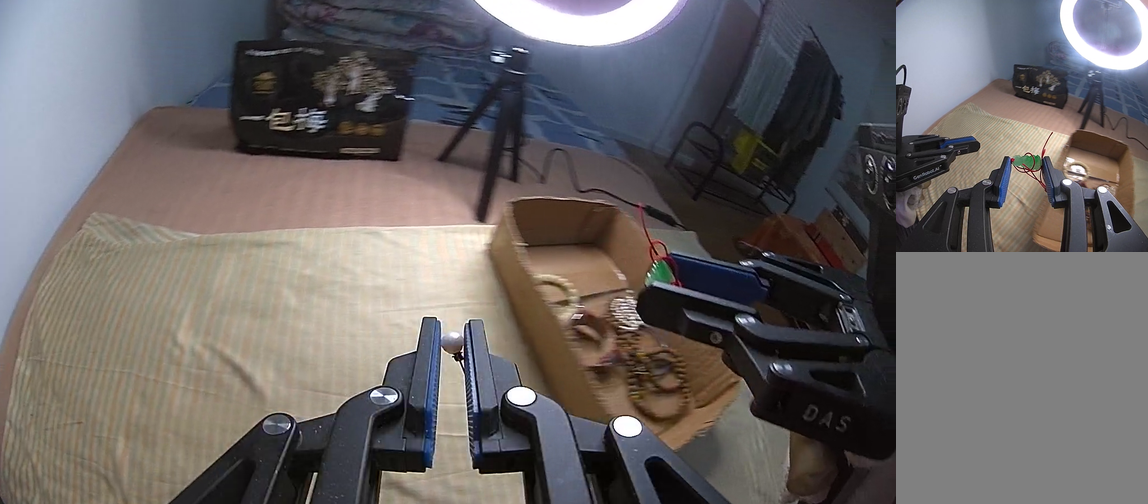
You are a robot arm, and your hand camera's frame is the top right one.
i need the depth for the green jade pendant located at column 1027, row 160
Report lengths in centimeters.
11.4 cm or so.
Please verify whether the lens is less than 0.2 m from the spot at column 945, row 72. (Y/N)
N.
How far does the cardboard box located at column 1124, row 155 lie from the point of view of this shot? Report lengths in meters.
Depth: 0.213 m.
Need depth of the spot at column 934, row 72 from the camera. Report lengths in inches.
Approximately 14.6 in.
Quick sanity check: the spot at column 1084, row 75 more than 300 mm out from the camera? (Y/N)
Y.
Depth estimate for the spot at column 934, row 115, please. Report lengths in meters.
Depth: 0.444 m.
